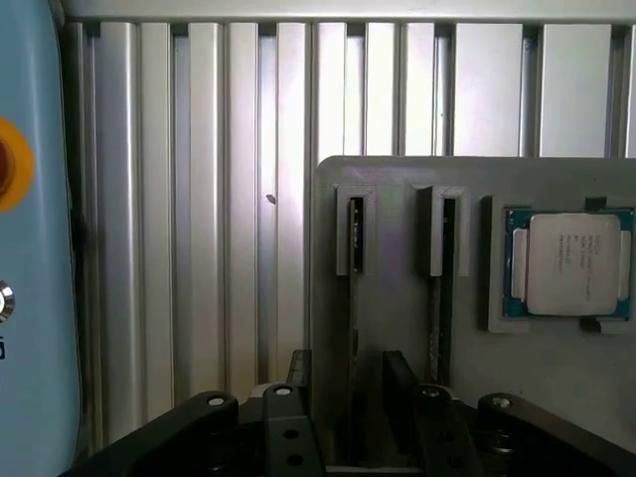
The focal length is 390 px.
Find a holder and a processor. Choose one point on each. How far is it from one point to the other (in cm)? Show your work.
Holder: at (397, 190), depth ≈ 17.2 cm
Processor: at (572, 264), depth ≈ 15.9 cm
Offset in the image plane ≈ 7.6 cm
Depth offset = 17.2 - 15.9 = 1.3 cm
Total distance = √(offset in the image plane² + depth offset²) = √(7.6² + 1.3²) = 7.7 cm
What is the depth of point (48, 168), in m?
0.140
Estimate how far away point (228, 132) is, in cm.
17.9
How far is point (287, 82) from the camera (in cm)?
17.7
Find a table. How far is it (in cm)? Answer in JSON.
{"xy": [218, 149], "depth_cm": 17.9}
